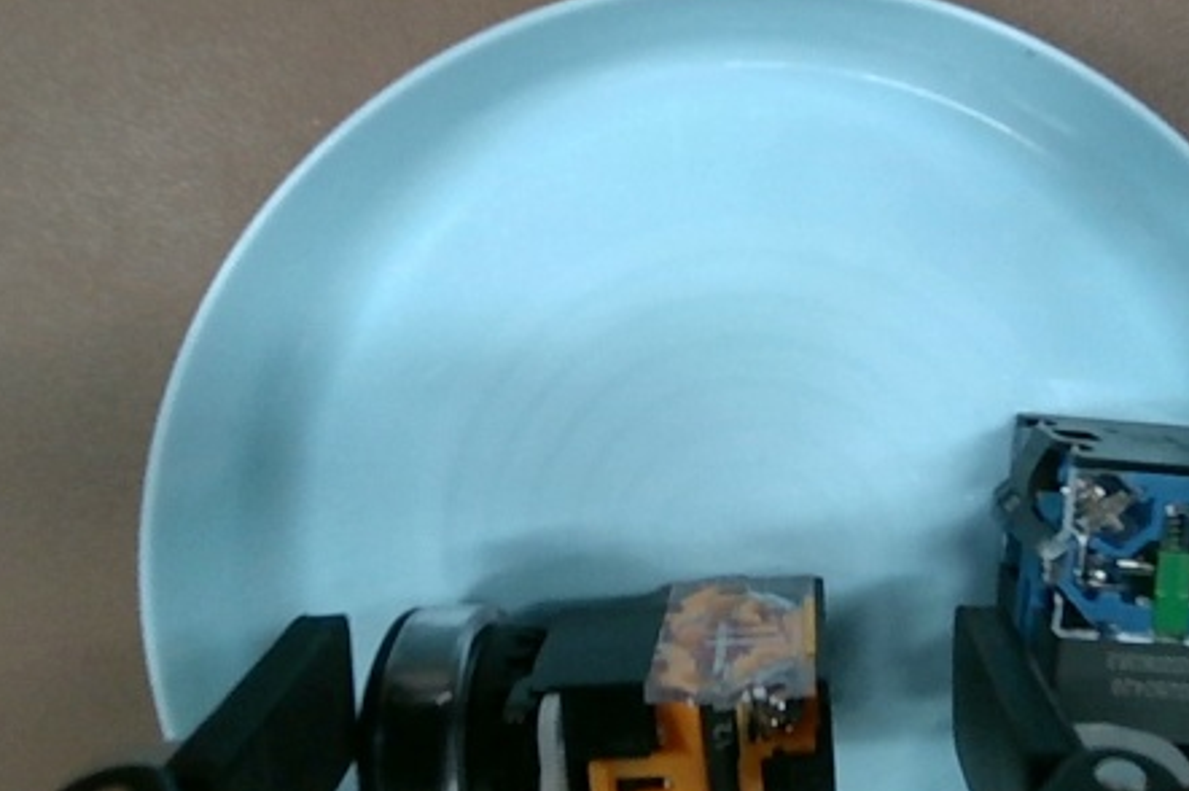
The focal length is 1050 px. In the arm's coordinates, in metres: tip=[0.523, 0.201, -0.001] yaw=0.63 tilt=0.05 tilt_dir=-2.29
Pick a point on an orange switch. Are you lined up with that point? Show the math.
Orange switch: pixel (663, 727)
Where the gripper would land: (658, 634)
Gap right in the image: about 0.003 m
Gap up in the image: about -0.001 m
Image right, in the arm's axes = (cos(yaw), sin(yaw)) = (cos(0.63), sin(0.63)) = (0.808, 0.589)
Image up, in the arm's axes = (-sin(yaw), cos(yaw)) = (-0.589, 0.808)
Move = gap right * image right + gap up * image up = 0.003 * (0.808, 0.589) + (-0.001) * (-0.589, 0.808) = (0.003, 0.001) m
Target = tip + move = (0.523, 0.201) + (0.003, 0.001) = (0.526, 0.202) m
Length of the move = sqrt(0.003^2 + 0.001^2) = 0.003 m
Lined up (within 0.02 m)? 0.003 < 0.02, so yes
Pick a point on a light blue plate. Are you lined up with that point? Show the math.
Light blue plate: pixel (716, 259)
Where the gripper would land: (658, 634)
Gap right in the image: about 0.009 m
Gap up in the image: about 0.059 m
Image right, in the arm's axes = (cos(yaw), sin(yaw)) = (cos(0.63), sin(0.63)) = (0.808, 0.589)
Image up, in the arm's axes = (-sin(yaw), cos(yaw)) = (-0.589, 0.808)
Move = gap right * image right + gap up * image up = 0.009 * (0.808, 0.589) + 0.059 * (-0.589, 0.808) = (-0.027, 0.053) m
Target = tip + move = (0.523, 0.201) + (-0.027, 0.053) = (0.496, 0.254) m
Length of the move = sqrt((-0.027)^2 + 0.053^2) = 0.059 m
Lined up (within 0.02 m)? 0.059 >= 0.02, so no
